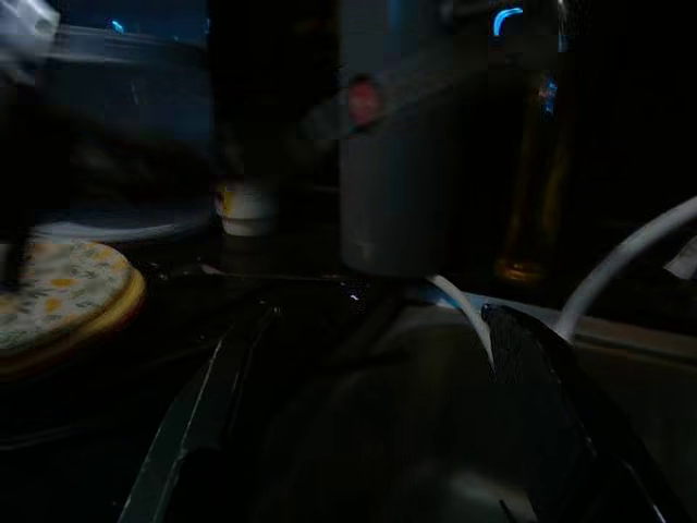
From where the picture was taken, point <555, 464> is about 3.0 in away.
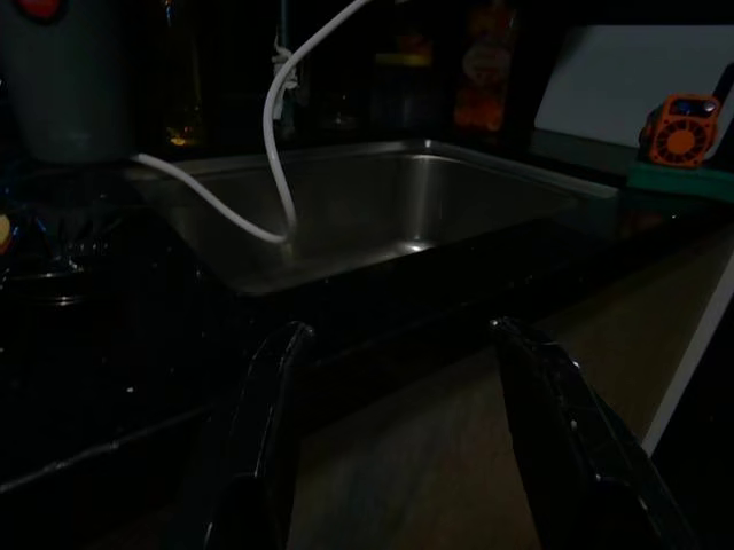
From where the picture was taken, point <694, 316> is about 30.5 in away.
